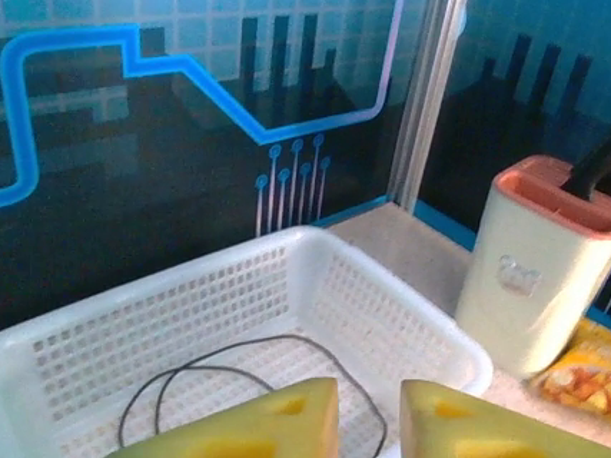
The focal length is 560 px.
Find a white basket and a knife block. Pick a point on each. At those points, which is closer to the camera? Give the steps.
White basket: at (53, 381), depth ≈ 45.0 cm
Knife block: at (550, 245), depth ≈ 52.9 cm
Comparison: 45.0 < 52.9
Closer: white basket
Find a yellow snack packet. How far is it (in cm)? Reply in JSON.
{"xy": [600, 377], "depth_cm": 57.6}
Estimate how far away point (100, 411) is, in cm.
48.4
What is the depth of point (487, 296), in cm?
60.2
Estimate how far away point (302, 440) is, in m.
0.069
